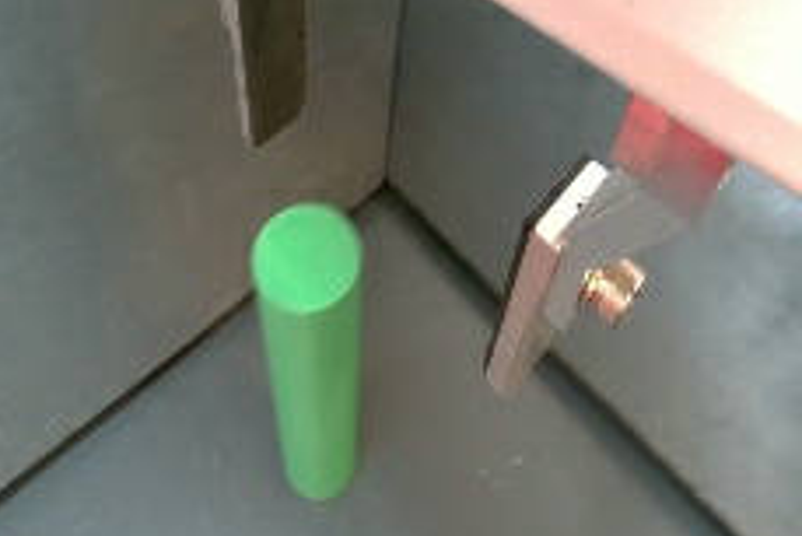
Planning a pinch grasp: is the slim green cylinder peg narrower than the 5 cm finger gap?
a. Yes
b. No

a

